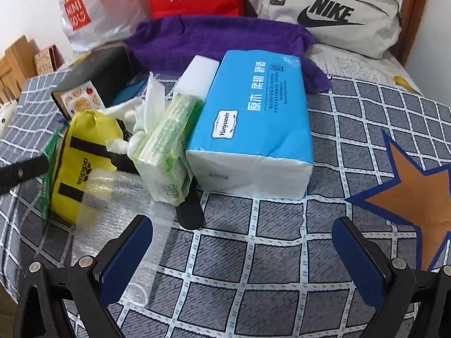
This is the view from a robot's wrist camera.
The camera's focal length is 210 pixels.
The depth of the grey pouch bag is 323 millimeters.
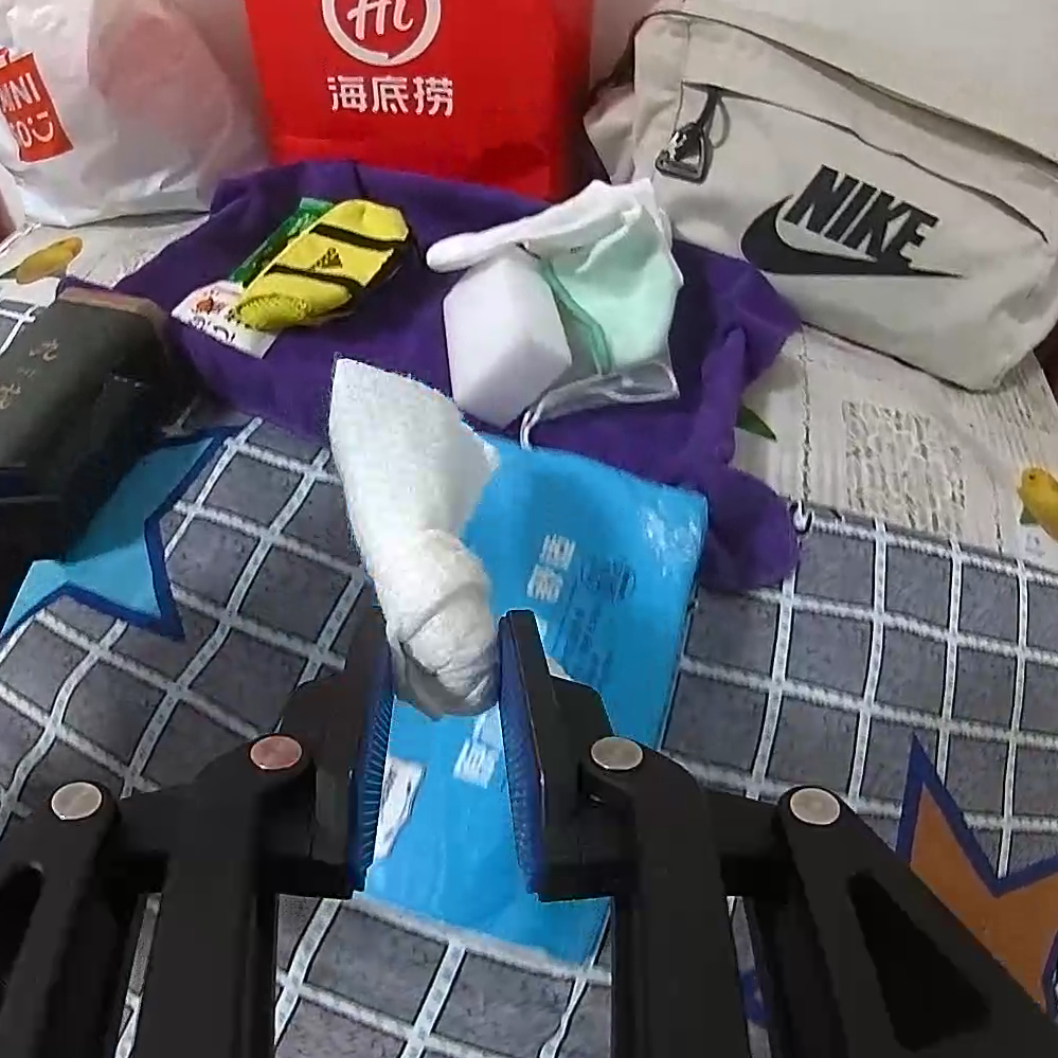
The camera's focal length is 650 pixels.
The depth of the beige Nike bag is 292 millimeters.
